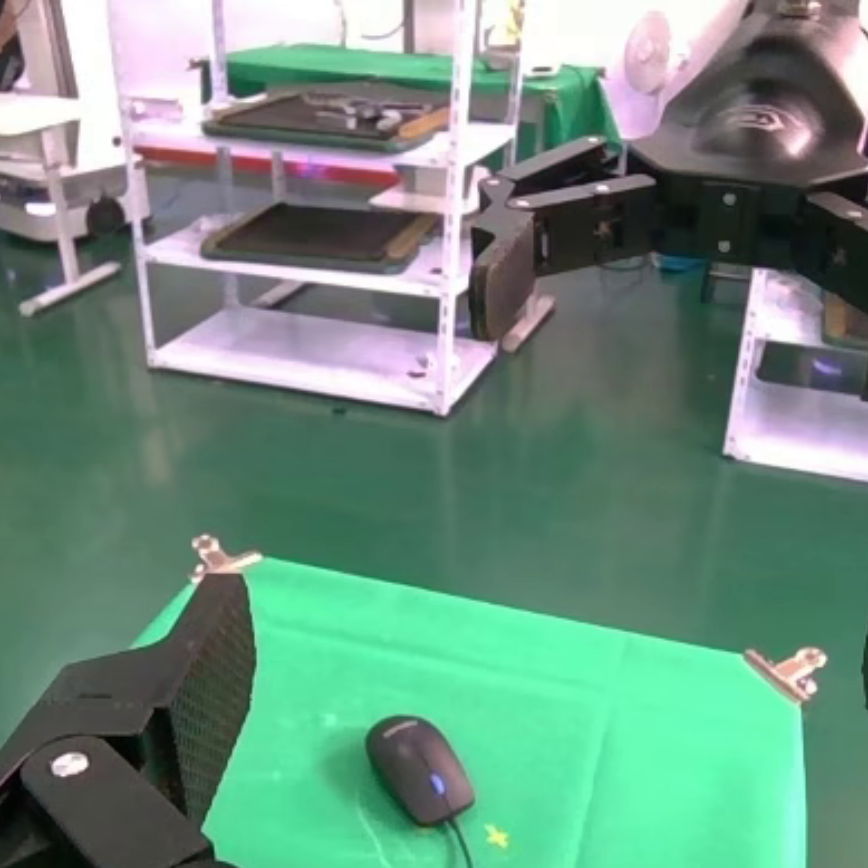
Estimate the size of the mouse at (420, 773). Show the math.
Actual size ~ 9.0 cm
Edge pixels: (388, 718), (449, 820)
Apparent size = sqrt((449 - 388)**2 + (820 - 718)**2) = 119 px
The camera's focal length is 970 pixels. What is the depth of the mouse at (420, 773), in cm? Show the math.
Depth = focal length * actual size / apparent size = 970 * 9.0 / 119 = 73.4 cm
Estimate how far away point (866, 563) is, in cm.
205.4
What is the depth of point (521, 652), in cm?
88.1
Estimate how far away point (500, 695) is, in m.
0.832
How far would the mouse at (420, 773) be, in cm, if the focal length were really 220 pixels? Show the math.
Depth = focal length * actual size / apparent size = 220 * 9.0 / 119 = 16.6 cm
